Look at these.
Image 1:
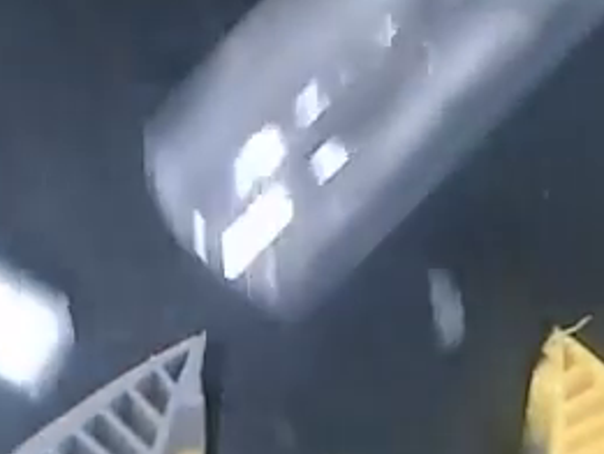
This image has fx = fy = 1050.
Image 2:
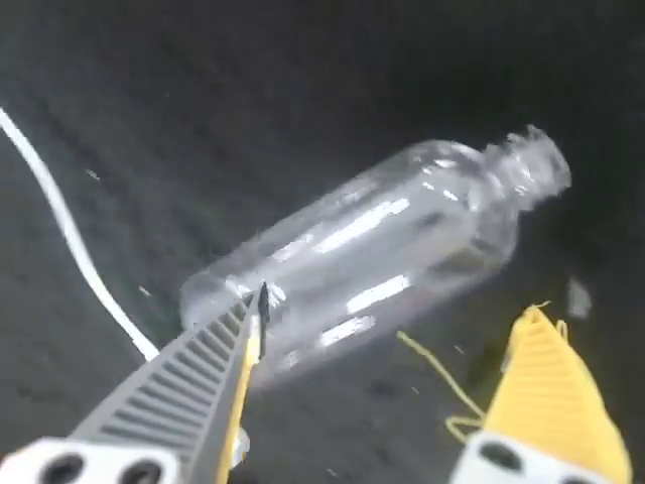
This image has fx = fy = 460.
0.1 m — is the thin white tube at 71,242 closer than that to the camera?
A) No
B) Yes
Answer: A
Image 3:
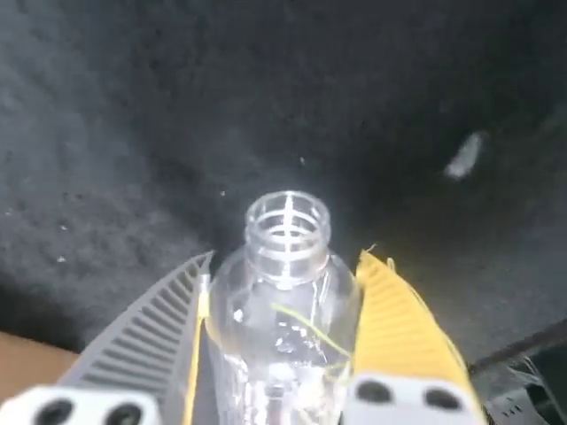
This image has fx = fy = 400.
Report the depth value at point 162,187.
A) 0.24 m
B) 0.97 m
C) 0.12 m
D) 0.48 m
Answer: C
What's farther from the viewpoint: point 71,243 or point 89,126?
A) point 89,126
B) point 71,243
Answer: B
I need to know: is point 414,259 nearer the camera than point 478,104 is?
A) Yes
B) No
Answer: B
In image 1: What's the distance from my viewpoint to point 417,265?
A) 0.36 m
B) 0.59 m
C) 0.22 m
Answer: C
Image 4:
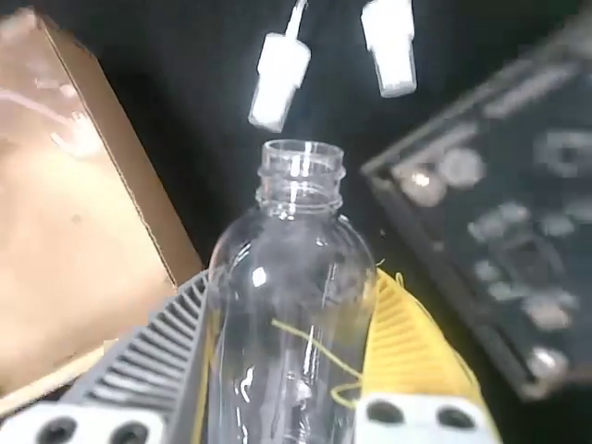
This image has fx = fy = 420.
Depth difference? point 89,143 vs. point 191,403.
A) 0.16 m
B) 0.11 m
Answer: A
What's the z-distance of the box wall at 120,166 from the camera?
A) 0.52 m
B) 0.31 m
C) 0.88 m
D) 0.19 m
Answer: D
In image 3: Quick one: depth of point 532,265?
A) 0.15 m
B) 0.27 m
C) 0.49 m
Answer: A
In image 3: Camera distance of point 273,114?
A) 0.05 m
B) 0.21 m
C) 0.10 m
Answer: C
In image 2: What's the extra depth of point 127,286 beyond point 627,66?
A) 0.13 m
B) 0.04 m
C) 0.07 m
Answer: B
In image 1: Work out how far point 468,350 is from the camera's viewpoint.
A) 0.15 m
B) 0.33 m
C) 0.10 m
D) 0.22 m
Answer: D
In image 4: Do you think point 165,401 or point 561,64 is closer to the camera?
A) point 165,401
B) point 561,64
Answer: A
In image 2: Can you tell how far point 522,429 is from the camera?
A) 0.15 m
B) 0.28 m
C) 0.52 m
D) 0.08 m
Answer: D
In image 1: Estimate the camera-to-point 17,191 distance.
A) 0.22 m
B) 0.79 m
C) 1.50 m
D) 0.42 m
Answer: A
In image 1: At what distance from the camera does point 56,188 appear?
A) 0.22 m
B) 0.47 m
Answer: A
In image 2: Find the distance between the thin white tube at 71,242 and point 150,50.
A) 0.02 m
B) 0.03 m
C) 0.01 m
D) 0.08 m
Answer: D
